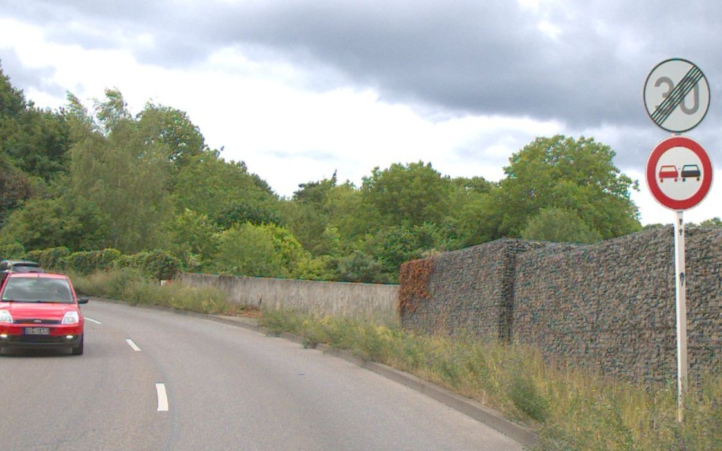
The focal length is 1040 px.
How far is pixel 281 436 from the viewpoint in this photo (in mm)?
10232

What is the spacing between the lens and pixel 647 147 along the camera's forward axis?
8.48 metres

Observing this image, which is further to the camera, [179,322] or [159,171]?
[159,171]

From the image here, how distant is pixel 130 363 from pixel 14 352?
119 inches

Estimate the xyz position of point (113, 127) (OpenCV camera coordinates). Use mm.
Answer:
(-14651, -5508, 62415)

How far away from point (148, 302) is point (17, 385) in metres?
25.5

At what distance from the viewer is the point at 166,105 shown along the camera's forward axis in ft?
204

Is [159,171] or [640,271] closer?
[640,271]

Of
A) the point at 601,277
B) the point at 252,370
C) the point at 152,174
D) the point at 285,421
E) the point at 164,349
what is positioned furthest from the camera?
the point at 152,174

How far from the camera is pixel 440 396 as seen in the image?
13.4 m

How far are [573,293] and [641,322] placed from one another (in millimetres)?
2338

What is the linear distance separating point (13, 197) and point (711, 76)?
59.6 metres

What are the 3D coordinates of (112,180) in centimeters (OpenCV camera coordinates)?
(-1438, -247, 6074)

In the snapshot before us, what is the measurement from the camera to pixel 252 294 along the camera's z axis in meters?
34.8

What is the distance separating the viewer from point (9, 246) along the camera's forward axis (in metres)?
56.7

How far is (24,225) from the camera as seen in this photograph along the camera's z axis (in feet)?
193

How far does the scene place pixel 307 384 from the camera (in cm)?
1519

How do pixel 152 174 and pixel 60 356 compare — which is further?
pixel 152 174

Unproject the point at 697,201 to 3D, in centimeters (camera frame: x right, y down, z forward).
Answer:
(276, -19, 847)

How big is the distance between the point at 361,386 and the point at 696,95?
24.8 ft

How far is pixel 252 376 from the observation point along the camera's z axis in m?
16.1

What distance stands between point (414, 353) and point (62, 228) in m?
45.9

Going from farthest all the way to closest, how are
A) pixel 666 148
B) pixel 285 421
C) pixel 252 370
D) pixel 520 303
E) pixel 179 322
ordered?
pixel 179 322 > pixel 252 370 > pixel 520 303 > pixel 285 421 > pixel 666 148
